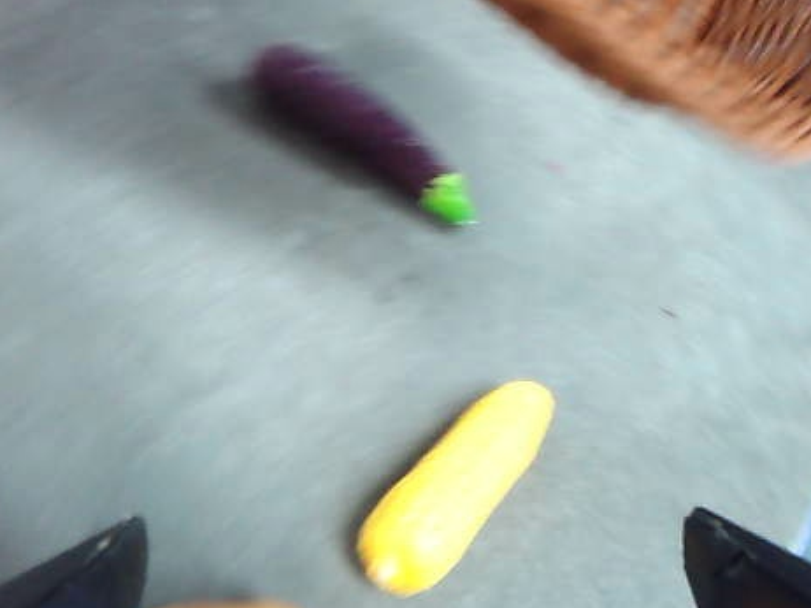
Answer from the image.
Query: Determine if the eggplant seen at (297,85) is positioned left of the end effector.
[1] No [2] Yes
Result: 2
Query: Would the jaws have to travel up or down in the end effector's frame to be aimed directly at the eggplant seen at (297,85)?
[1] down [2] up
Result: 2
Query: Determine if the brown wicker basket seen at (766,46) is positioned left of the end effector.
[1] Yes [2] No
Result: 2
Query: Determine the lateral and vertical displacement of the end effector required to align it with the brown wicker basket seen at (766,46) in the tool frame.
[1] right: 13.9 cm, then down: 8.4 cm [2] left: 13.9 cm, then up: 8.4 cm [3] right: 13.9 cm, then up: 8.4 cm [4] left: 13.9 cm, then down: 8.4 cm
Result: 3
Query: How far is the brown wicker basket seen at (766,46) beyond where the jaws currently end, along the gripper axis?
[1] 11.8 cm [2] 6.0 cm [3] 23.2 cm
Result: 3
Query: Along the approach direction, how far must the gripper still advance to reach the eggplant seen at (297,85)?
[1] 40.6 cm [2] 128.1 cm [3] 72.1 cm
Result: 1
